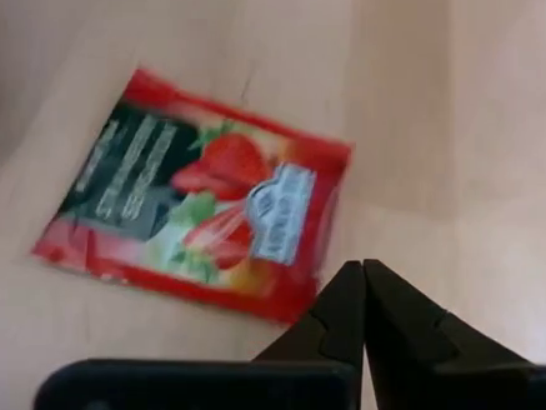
<question>Which is closest to the camera between point (8, 341) and point (346, 331)?</question>
<answer>point (346, 331)</answer>
<question>how far away is point (220, 245) from the camera in this shot
In centimeters, please.</question>
<answer>roughly 12.0 cm</answer>
<question>Which is the more faraway one, point (339, 334) or point (439, 166)?</question>
<answer>point (439, 166)</answer>
